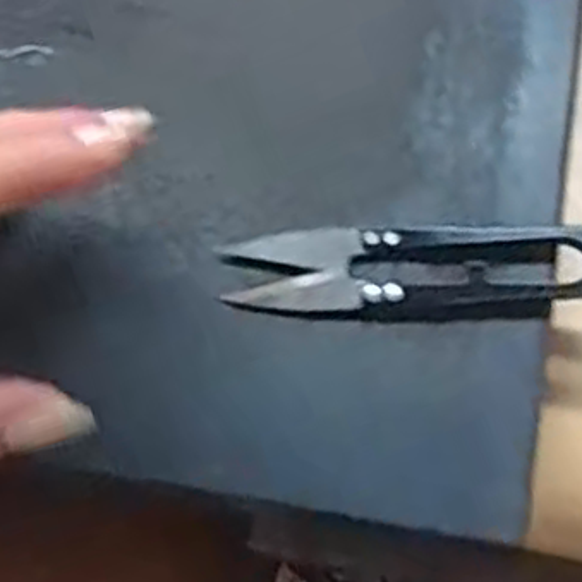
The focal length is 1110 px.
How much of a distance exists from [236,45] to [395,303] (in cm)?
8.9

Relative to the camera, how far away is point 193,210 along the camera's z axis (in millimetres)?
289

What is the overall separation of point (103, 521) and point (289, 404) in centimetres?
26.2

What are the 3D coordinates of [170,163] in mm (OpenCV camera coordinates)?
(-32, -33, 292)

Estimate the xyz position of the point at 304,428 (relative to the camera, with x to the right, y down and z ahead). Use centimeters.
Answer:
(0.3, 3.2, 27.0)

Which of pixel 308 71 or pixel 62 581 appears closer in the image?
pixel 308 71

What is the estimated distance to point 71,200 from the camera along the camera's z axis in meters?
0.290

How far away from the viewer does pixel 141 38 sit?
307 millimetres

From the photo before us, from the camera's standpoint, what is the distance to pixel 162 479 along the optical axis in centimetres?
26.7

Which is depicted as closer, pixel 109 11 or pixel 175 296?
pixel 175 296

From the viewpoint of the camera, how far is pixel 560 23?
11.89 inches

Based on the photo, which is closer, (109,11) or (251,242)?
(251,242)

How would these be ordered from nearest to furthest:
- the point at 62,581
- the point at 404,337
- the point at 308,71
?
the point at 404,337, the point at 308,71, the point at 62,581

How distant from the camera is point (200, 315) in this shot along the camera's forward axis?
280 millimetres

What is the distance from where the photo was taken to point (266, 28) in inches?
12.08

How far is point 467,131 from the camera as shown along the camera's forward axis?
0.290 m

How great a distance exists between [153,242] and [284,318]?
0.129 feet

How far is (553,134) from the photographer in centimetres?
29.1

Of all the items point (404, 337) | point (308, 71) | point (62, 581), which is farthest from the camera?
point (62, 581)

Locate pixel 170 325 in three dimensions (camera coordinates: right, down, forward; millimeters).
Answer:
(-29, 8, 279)

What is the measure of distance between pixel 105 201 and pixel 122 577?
0.261m

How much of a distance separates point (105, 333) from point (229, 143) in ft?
0.196
